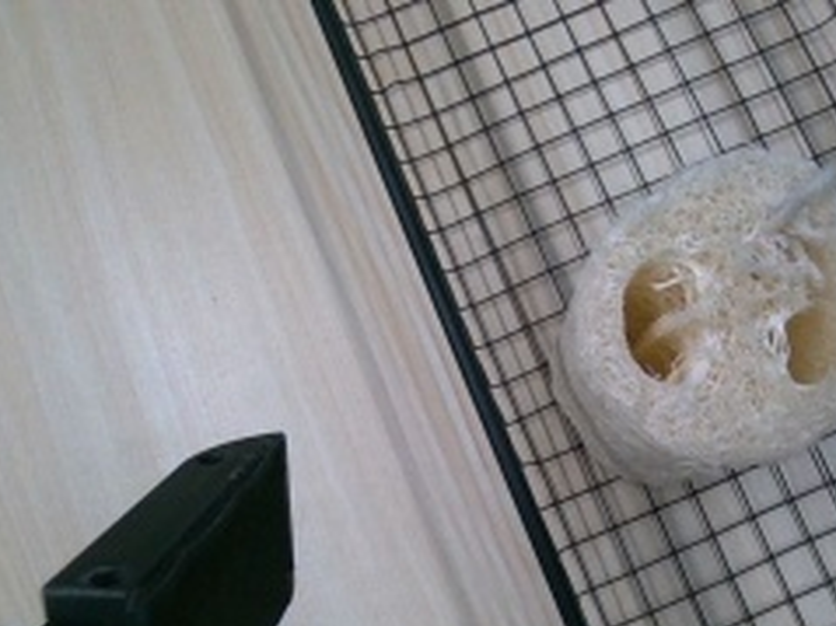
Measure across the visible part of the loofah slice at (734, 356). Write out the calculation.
Real size ≈ 5.9 cm
Edges: (683, 172), (763, 458)
Size in pixels = sqrt((763 - 683)^2 + (458 - 172)^2) = 297 px
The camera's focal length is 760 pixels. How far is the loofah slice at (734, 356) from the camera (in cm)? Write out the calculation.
Distance = focal length * real size / size in pixels = 760 * 5.9 / 297 = 15.1 cm
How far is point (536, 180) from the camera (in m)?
0.241
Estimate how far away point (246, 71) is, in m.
0.253
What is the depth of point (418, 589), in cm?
22.7
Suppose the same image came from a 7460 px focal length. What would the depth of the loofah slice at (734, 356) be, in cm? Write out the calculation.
Distance = focal length * real size / size in pixels = 7460 * 5.9 / 297 = 148.2 cm
